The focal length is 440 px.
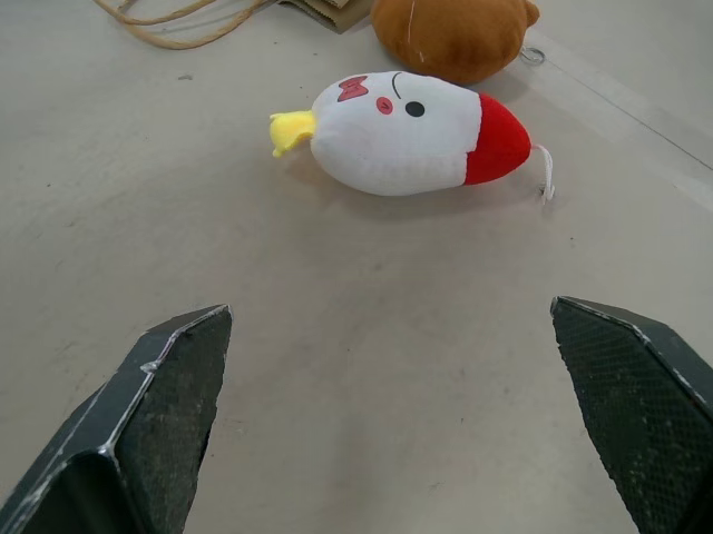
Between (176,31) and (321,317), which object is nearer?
(321,317)

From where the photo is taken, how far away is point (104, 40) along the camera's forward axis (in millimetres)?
291

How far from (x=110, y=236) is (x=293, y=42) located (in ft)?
0.609

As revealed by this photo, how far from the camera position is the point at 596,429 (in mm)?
85

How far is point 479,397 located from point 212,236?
14.5cm

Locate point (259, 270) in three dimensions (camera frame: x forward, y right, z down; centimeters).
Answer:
(20.9, -4.3, 0.2)

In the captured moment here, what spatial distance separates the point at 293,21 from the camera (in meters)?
0.317

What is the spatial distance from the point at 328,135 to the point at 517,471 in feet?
0.525

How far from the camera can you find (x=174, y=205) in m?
0.225

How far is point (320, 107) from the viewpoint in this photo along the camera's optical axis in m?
0.204

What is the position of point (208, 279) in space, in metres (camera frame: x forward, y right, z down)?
(0.204, -0.066, 0.006)

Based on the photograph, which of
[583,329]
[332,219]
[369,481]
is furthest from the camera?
[332,219]

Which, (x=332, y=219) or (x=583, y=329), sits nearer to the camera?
(x=583, y=329)

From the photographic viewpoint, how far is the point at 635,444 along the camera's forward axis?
0.072 meters

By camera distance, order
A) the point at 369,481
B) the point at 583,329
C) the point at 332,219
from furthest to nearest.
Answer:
1. the point at 332,219
2. the point at 369,481
3. the point at 583,329

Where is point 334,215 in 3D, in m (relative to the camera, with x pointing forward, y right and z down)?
(0.231, -0.008, -0.027)

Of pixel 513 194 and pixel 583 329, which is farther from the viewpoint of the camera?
pixel 513 194

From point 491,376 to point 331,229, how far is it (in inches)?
4.08

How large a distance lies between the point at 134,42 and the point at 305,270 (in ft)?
0.699

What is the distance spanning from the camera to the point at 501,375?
0.632 ft

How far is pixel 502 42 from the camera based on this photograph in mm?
248

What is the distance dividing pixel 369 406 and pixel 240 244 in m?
0.099

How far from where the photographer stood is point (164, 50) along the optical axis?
29.0 cm
